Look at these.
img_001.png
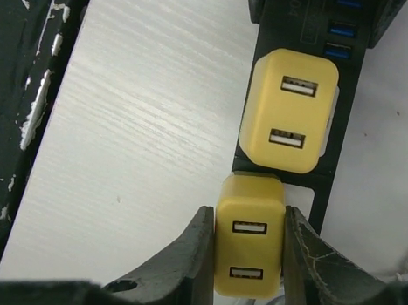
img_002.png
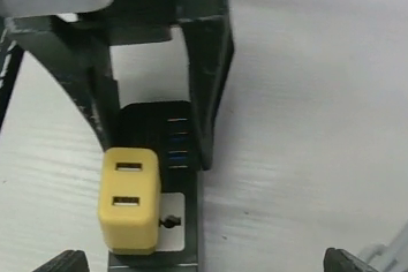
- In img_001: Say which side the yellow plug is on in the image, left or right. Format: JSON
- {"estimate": "right"}
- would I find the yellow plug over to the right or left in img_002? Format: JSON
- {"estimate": "left"}
